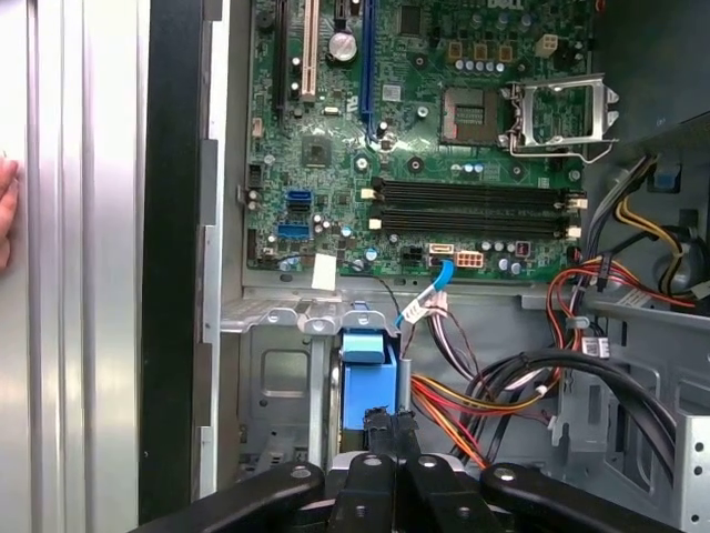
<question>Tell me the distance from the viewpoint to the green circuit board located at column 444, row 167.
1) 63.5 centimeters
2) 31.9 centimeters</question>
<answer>2) 31.9 centimeters</answer>
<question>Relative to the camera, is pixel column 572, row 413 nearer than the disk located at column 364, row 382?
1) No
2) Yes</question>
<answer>1) No</answer>
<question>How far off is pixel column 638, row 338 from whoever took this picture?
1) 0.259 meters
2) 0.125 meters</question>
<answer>1) 0.259 meters</answer>
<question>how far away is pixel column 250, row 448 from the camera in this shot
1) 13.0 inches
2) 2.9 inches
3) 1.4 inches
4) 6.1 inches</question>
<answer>1) 13.0 inches</answer>
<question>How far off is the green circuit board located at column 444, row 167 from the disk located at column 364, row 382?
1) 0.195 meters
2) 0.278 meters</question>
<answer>1) 0.195 meters</answer>
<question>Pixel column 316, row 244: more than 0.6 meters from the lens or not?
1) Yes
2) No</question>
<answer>2) No</answer>
